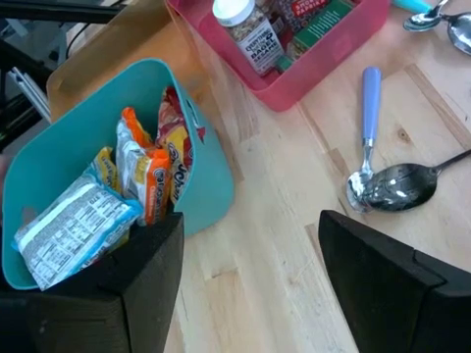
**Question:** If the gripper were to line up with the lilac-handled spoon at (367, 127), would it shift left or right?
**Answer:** Right

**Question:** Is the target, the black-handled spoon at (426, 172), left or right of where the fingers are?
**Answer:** Right

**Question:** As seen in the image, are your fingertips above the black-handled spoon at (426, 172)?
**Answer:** No

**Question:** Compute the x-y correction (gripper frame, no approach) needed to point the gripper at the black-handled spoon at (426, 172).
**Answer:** 17.1 centimeters right, 4.4 centimeters down

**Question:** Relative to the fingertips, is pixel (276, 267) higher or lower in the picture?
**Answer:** Lower

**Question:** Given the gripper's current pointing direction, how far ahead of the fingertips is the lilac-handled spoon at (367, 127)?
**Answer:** ~22.8 centimeters

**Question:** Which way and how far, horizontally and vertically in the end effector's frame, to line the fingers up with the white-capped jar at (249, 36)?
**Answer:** 1.3 centimeters right, 7.4 centimeters up

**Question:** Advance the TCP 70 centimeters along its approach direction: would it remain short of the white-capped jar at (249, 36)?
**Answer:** No

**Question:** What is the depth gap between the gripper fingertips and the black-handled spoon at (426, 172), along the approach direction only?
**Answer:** ~17.7 centimeters

